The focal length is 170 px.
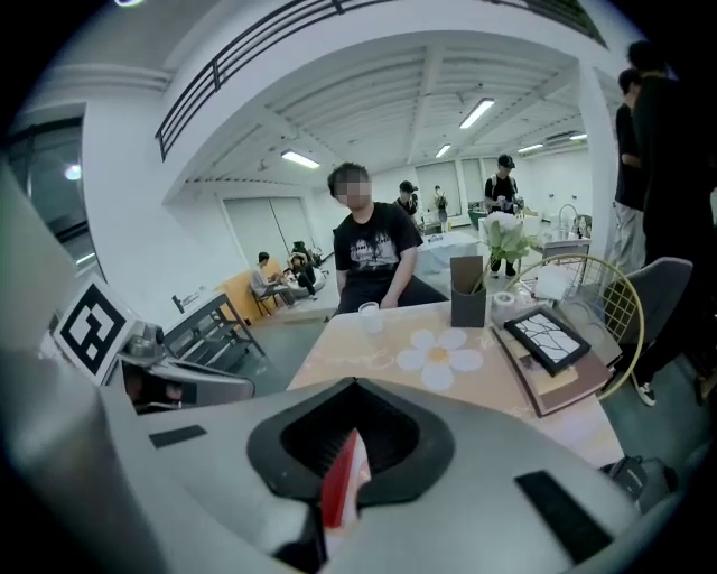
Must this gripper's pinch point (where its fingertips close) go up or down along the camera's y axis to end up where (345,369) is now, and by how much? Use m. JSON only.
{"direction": "down", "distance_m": 0.129}

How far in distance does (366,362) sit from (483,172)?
22.899 ft

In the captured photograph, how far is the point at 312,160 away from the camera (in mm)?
2622

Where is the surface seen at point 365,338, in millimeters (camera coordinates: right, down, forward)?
(18, 129, 461)

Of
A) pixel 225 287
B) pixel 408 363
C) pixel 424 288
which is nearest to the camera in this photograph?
pixel 408 363

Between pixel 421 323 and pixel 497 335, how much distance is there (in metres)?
0.20

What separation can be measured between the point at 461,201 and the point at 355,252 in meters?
5.83

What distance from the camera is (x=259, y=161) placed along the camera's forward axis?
7.888ft

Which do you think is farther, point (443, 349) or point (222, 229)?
point (222, 229)

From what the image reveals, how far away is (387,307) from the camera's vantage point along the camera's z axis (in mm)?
827

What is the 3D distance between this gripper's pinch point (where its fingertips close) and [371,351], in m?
0.32

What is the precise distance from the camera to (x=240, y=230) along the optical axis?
9.662 ft

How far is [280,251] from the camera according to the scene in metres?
4.01

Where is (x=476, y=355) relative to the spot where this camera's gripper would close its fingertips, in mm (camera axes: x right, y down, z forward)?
(250, 80, 191)

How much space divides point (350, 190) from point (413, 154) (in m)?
5.01

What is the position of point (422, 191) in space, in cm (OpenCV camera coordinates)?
(212.0, -335.0, 496.4)

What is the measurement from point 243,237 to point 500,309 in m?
4.01

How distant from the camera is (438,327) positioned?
0.41m

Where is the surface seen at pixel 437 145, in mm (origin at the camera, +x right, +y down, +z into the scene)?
(2146, -4023, 3543)

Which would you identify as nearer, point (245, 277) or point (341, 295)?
point (341, 295)

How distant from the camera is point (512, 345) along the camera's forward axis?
0.26m

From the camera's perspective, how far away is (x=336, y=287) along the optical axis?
3.32 metres

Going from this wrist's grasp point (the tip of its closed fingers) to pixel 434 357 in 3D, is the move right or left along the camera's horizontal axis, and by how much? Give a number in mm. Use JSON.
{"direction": "right", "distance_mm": 169}

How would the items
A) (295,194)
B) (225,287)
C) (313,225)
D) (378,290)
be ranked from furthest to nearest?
(313,225), (295,194), (225,287), (378,290)

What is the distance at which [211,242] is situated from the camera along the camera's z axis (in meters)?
2.34

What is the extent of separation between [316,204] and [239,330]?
474.7 cm
